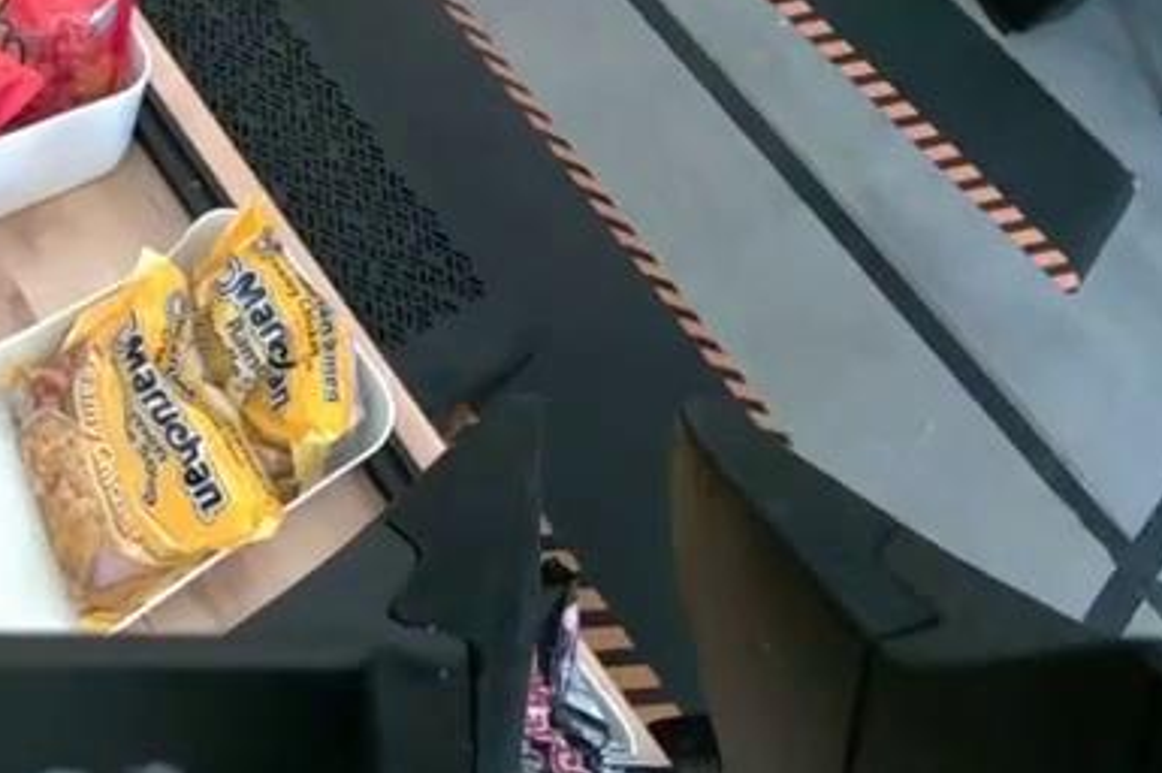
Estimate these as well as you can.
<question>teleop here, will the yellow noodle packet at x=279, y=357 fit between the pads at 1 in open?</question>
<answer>Nope.</answer>
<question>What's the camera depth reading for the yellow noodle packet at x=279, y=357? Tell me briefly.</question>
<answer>About 17.2 in.</answer>
